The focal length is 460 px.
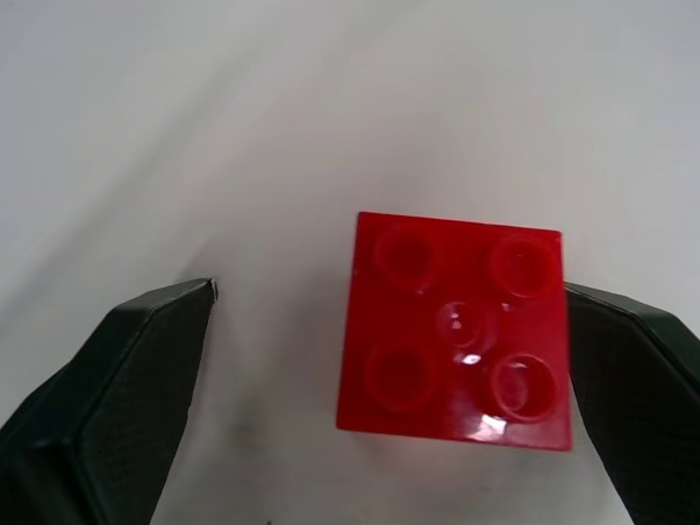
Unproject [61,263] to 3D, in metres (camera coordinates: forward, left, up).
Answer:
(0.107, 0.068, 0.000)

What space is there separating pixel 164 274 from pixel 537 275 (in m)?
0.081

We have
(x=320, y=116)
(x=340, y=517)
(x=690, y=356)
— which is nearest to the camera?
(x=690, y=356)

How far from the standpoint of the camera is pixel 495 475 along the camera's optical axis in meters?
0.086

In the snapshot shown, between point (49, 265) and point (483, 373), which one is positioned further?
point (49, 265)

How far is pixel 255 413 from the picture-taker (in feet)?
0.320

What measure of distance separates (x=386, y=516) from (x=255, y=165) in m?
0.085

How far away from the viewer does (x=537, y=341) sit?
0.072m

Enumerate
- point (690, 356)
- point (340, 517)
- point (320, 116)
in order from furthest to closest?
point (320, 116), point (340, 517), point (690, 356)

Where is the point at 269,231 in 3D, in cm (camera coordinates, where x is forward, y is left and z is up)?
(11.1, 1.9, 0.8)

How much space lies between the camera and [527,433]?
0.224 ft

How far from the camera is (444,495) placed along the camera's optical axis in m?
0.088

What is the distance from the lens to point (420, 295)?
2.90 inches

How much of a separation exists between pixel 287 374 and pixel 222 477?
0.024 m

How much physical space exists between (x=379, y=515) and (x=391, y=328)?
0.043m

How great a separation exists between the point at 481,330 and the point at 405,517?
0.143 feet

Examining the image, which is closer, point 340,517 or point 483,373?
point 483,373

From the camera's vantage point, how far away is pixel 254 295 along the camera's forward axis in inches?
4.17

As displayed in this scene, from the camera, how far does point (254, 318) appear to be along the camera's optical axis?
4.10 inches

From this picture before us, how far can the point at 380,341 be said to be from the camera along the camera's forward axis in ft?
0.235

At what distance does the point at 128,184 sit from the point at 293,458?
0.248 feet

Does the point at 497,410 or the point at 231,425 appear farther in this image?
the point at 231,425

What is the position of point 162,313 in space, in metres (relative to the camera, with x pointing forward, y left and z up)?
(0.075, 0.030, -0.008)
